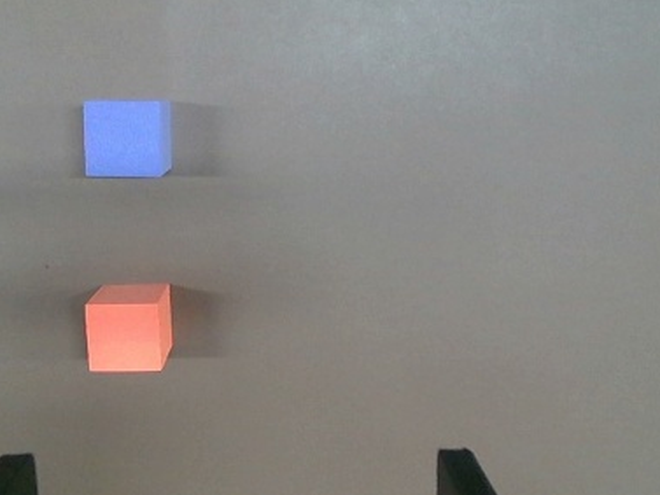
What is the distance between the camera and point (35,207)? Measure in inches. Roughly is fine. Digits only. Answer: 23
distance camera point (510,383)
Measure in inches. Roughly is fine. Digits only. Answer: 26
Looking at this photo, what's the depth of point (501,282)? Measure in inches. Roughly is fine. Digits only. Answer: 25
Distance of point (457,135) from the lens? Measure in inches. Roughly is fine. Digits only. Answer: 24
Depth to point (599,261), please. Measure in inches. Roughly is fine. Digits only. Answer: 25
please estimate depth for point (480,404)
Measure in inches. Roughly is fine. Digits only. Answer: 26
